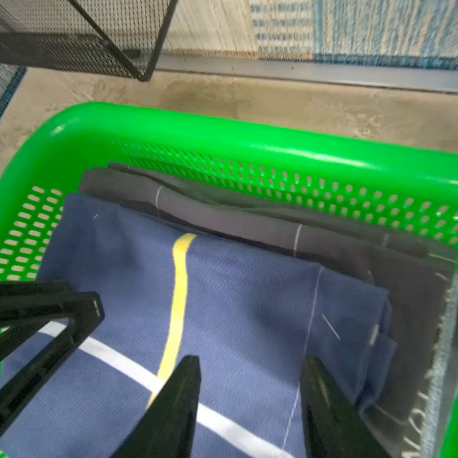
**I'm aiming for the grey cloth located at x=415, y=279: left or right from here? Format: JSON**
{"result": "right"}

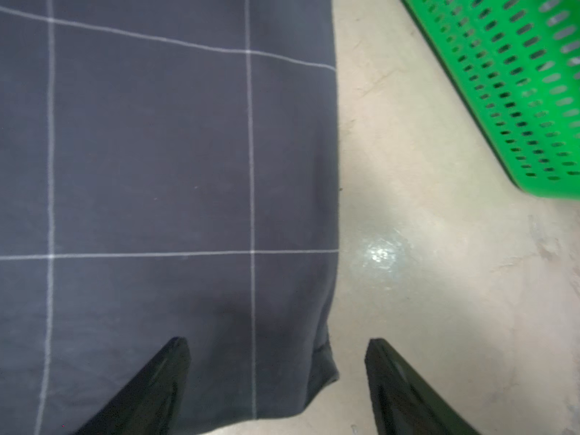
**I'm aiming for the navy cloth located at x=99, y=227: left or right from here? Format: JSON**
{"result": "left"}

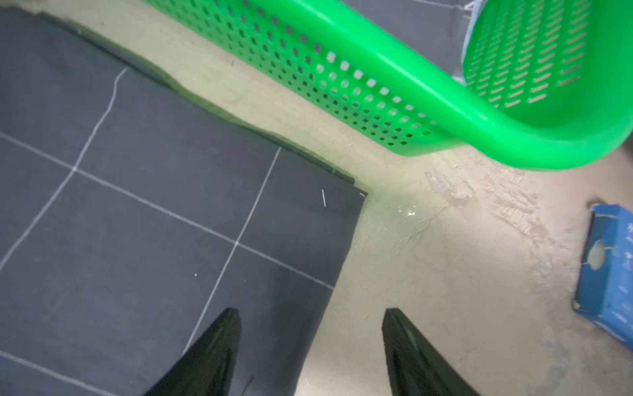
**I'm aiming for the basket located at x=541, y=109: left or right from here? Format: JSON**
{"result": "right"}

